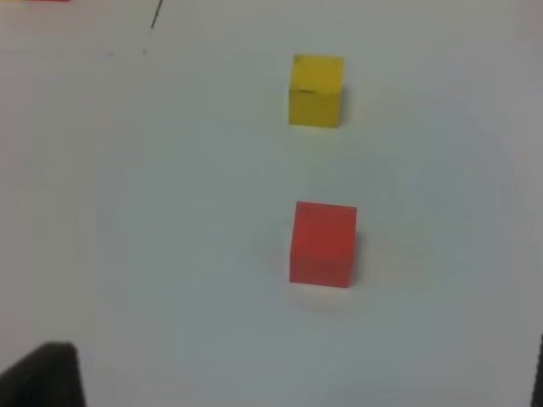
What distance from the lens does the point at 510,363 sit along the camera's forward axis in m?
0.36

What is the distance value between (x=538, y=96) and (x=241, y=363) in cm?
34.1

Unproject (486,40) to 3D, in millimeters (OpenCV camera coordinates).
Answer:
(199, -152, 550)

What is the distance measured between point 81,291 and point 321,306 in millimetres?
159

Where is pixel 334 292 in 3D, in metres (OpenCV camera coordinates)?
(0.042, 0.059, 0.391)

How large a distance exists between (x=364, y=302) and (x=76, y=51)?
13.73 inches

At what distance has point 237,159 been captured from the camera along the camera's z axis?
1.524ft

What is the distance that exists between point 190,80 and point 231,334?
0.24 meters

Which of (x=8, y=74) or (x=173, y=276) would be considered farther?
(x=8, y=74)

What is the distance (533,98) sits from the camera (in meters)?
0.50

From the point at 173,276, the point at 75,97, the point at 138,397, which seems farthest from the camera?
the point at 75,97

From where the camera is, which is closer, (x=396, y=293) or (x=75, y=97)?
(x=396, y=293)

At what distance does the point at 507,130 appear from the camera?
0.48 meters

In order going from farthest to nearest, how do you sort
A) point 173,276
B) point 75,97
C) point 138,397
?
point 75,97
point 173,276
point 138,397

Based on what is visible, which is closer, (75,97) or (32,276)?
(32,276)

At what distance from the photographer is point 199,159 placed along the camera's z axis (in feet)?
1.52

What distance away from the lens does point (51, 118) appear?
493 millimetres

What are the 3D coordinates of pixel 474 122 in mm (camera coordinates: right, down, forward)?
(167, -67, 486)

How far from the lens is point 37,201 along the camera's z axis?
441 millimetres

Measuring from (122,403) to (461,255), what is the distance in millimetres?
241

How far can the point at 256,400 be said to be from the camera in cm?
34.9

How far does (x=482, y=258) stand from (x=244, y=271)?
16.5 centimetres

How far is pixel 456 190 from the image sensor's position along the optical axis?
1.453 feet
